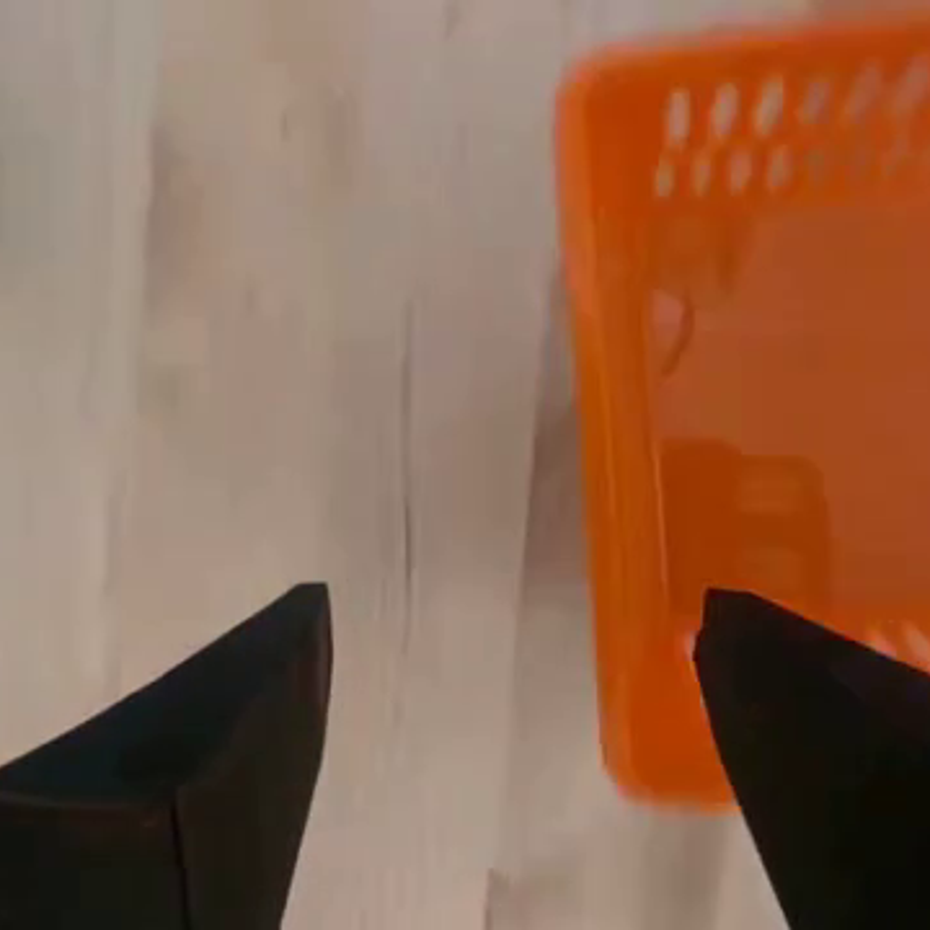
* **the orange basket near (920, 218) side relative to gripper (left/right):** Right
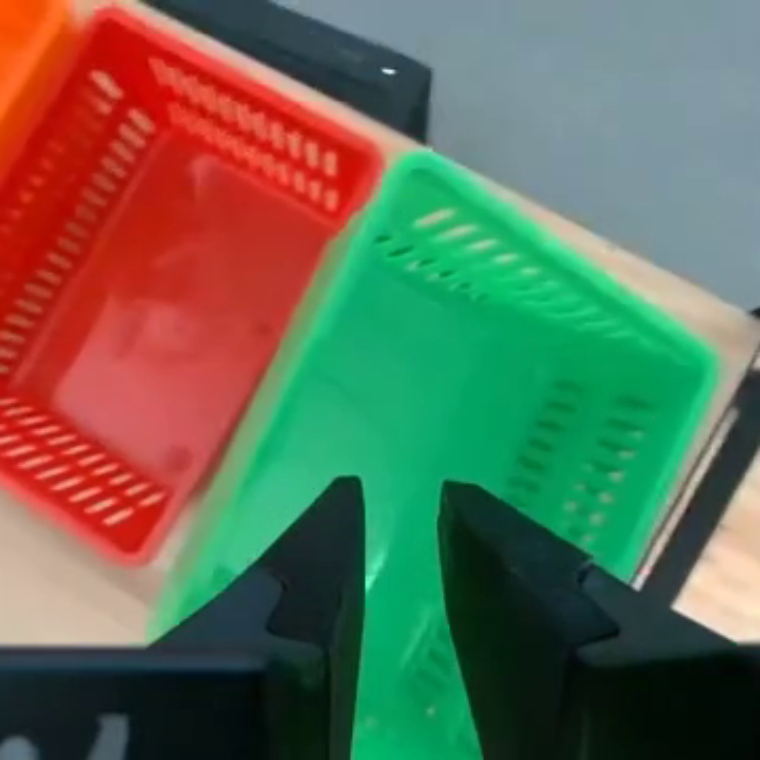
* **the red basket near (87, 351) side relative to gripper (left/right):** Left
